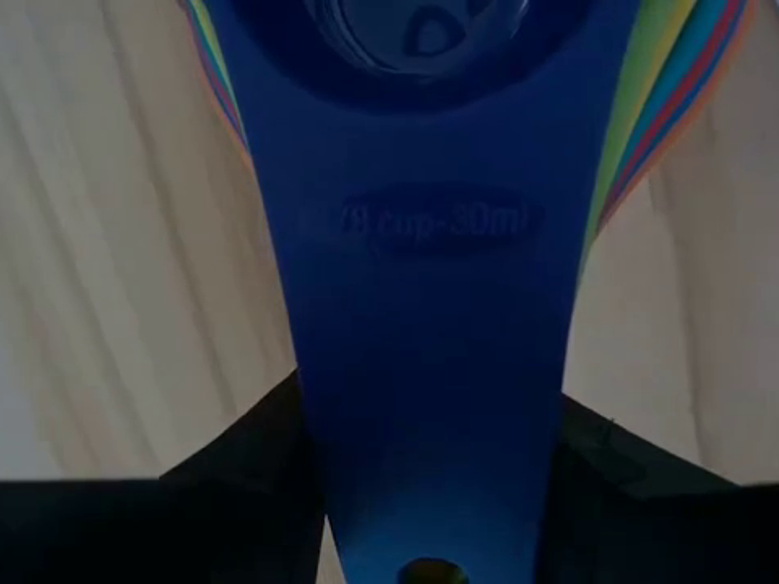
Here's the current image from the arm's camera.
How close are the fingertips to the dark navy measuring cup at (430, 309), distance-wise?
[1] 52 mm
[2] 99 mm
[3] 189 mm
1
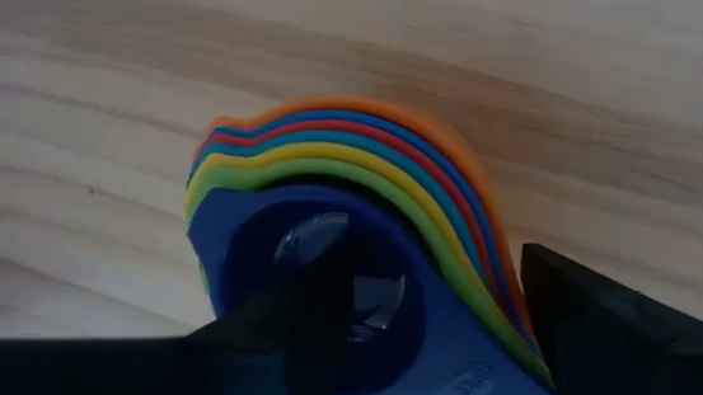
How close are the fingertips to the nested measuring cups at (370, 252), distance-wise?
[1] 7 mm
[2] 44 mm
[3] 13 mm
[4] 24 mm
4
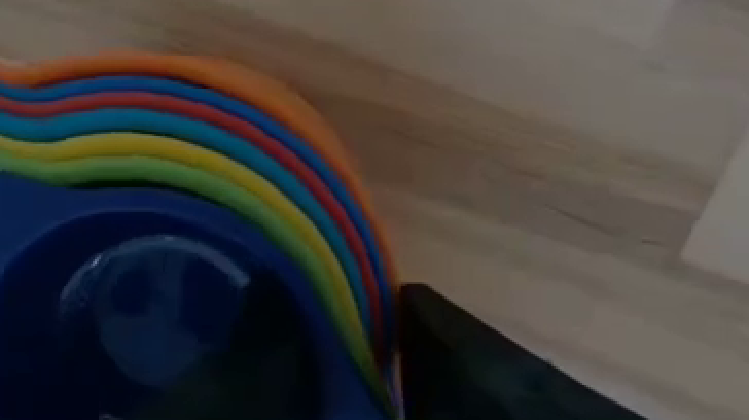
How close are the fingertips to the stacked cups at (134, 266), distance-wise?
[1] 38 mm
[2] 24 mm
1
